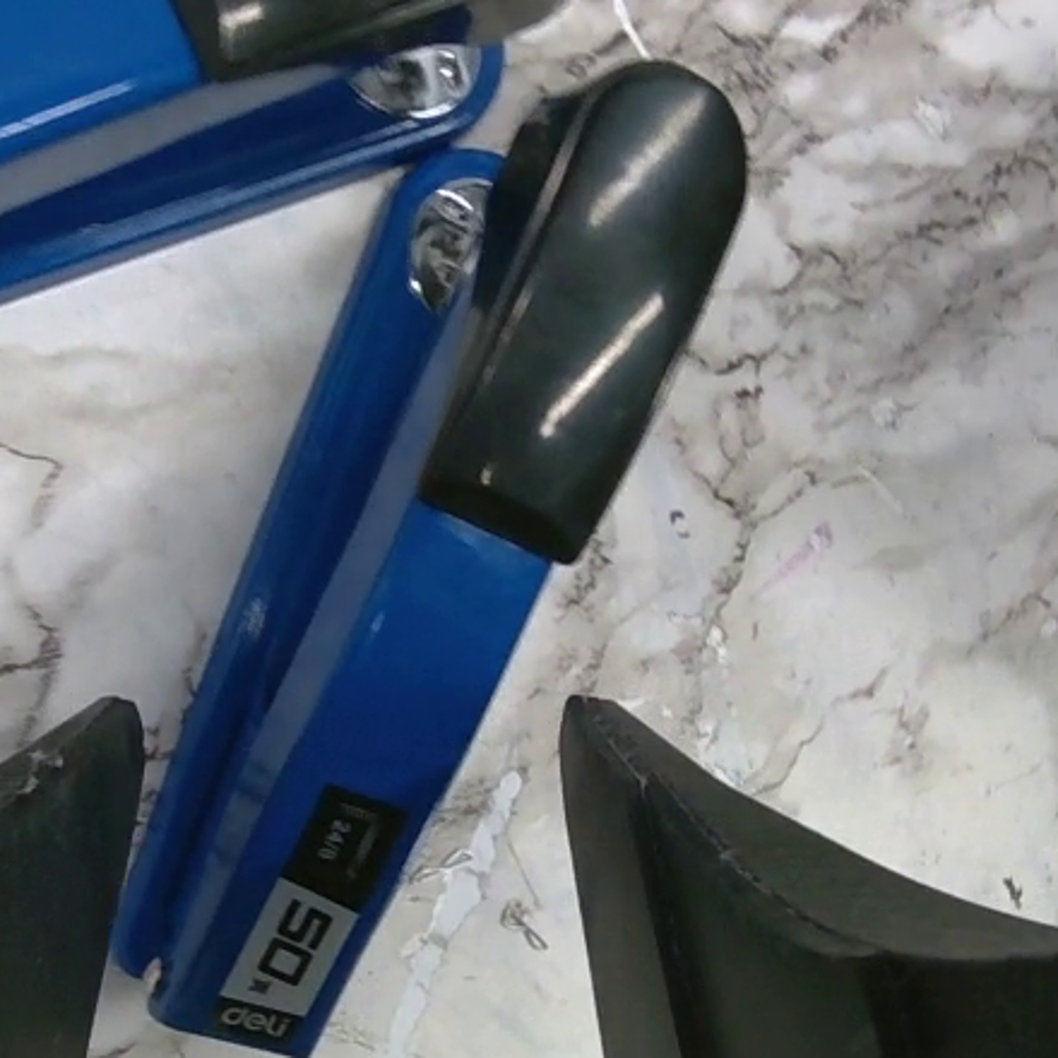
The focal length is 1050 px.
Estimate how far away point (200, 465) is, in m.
0.173
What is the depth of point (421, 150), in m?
0.181
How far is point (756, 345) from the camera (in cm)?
21.6
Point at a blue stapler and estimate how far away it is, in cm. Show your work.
Pixel: (542, 263)
Edges: (186, 1029), (634, 65)
Span in the image = √((634 − 186)² + (1029 − 65)²) = 1063 px
Real span ≈ 14.0 cm
Depth = focal length × real span / span in the image = 1050 × 14.0 / 1063 = 13.8 cm
